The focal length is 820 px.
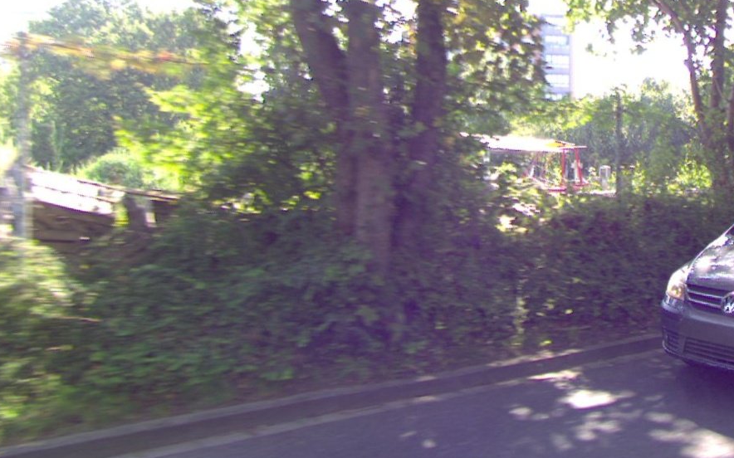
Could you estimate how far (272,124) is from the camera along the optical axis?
6.60 metres

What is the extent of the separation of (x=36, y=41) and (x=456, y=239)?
3.70m

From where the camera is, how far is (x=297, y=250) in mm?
6418

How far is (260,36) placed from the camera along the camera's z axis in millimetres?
6498

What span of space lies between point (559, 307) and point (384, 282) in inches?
83.0

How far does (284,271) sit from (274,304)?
0.28 m

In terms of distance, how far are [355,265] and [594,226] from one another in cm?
331

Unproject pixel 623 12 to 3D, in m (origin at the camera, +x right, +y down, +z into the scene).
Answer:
(4.18, -3.40, 12.90)

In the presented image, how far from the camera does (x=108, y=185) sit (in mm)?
6248

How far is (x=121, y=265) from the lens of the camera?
603 cm

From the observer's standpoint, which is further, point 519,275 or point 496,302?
point 519,275

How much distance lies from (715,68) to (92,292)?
8569mm

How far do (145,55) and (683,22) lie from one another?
730cm

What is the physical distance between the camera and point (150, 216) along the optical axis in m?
6.77

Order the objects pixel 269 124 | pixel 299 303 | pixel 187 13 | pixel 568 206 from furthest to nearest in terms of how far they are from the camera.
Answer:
pixel 568 206 > pixel 269 124 > pixel 299 303 > pixel 187 13

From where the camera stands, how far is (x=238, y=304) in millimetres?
6063

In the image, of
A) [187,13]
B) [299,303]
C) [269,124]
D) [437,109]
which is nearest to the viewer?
[187,13]

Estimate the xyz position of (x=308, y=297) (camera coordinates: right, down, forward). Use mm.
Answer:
(-398, 464, 6006)

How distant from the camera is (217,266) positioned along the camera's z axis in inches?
254

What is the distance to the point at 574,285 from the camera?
24.0 ft

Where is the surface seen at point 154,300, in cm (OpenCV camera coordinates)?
(-143, 47, 600)

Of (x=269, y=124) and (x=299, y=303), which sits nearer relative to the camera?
(x=299, y=303)

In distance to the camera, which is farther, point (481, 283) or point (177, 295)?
point (481, 283)
